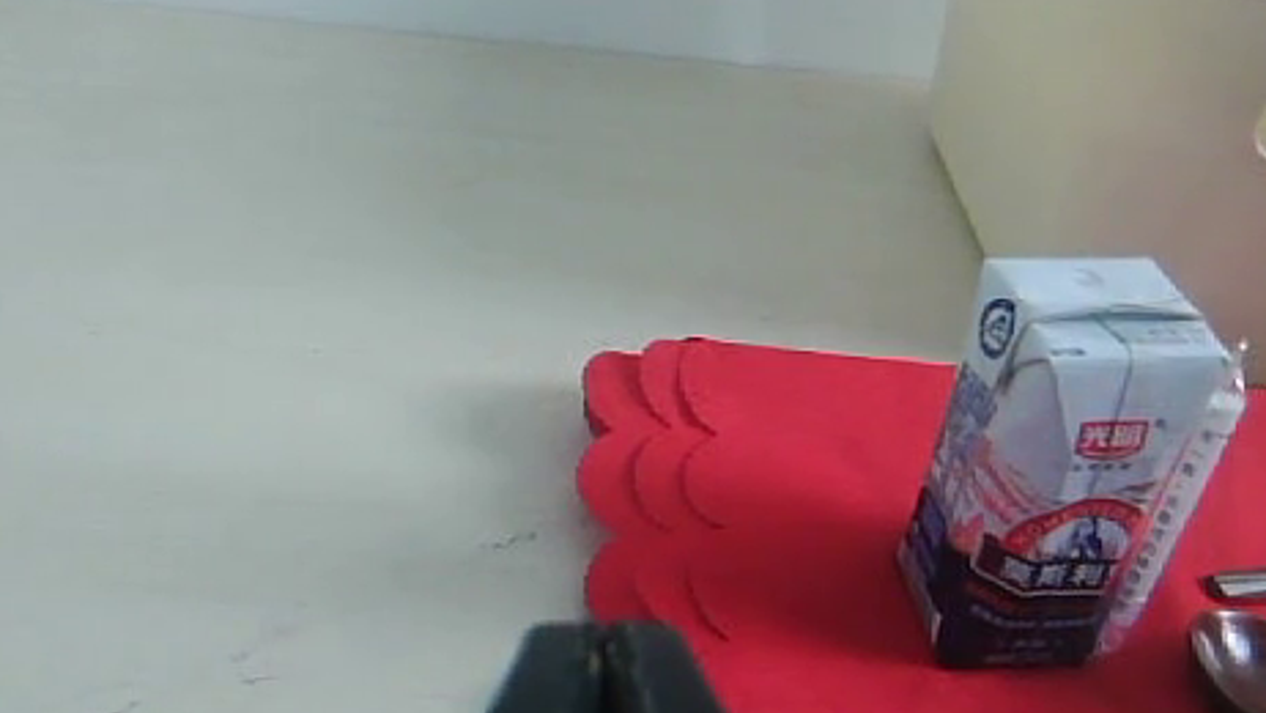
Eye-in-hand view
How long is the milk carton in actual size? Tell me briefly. That's around 4.2 inches.
